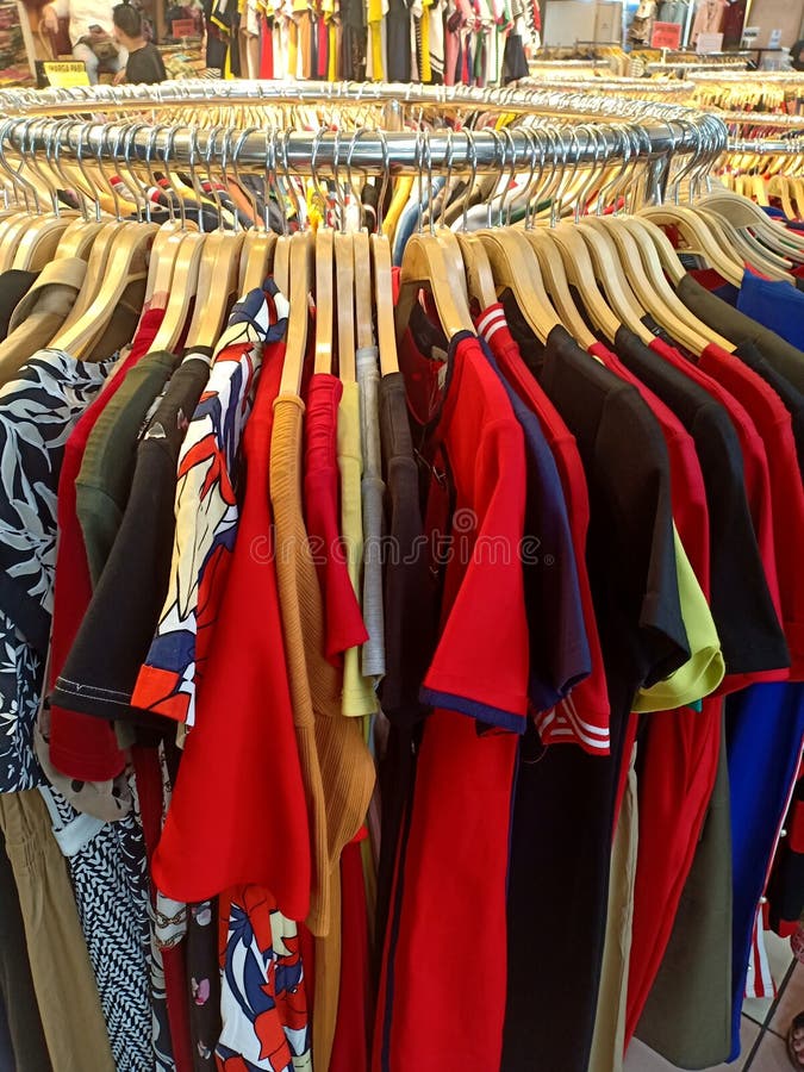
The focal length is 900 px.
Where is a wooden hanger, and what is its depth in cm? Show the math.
Position in the image: (298, 312)
Opposite edges: (292, 396), (304, 231)
Apparent size = sqrt((304 - 292)^2 + (396 - 231)^2) = 165 px
Actual size ≈ 14.5 cm
Distance = focal length * actual size / apparent size = 900 * 14.5 / 165 = 79.1 cm
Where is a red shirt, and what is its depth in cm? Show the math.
Position in the image: (243, 720)
Opposite edges: (234, 882), (267, 348)
Apparent size = sqrt((267 - 234)^2 + (882 - 348)^2) = 535 px
Actual size ≈ 37.8 cm
Distance = focal length * actual size / apparent size = 900 * 37.8 / 535 = 63.6 cm
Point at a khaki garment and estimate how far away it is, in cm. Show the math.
Position in the image: (353, 542)
Opposite edges: (348, 385), (357, 716)
Apparent size = sqrt((357 - 348)^2 + (716 - 385)^2) = 331 px
Actual size ≈ 24.5 cm
Distance = focal length * actual size / apparent size = 900 * 24.5 / 331 = 66.6 cm
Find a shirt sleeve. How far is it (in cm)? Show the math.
Position in the image: (488, 598)
Opposite edges: (477, 717), (505, 422)
Apparent size = sqrt((505 - 477)^2 + (717 - 422)^2) = 296 px
Actual size ≈ 20.2 cm
Distance = focal length * actual size / apparent size = 900 * 20.2 / 296 = 61.4 cm
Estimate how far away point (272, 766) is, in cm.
63.7
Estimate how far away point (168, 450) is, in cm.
62.0
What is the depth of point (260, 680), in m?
0.628
